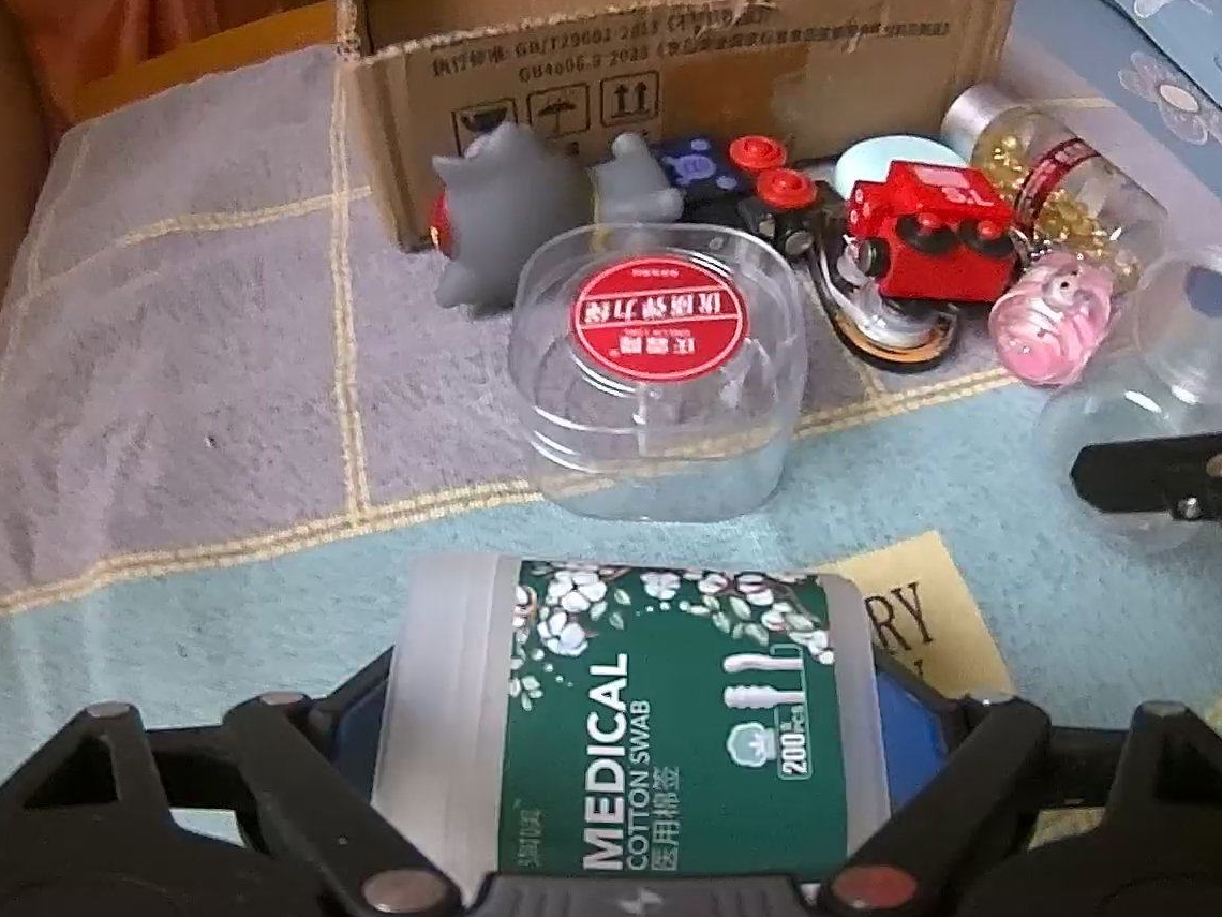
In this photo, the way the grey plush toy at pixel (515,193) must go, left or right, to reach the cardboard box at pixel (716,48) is right.
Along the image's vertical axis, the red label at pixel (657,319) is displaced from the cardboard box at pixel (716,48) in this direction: down.
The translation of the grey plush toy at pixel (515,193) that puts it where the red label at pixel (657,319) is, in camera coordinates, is 4 centimeters right, 4 centimeters down and 2 centimeters back.
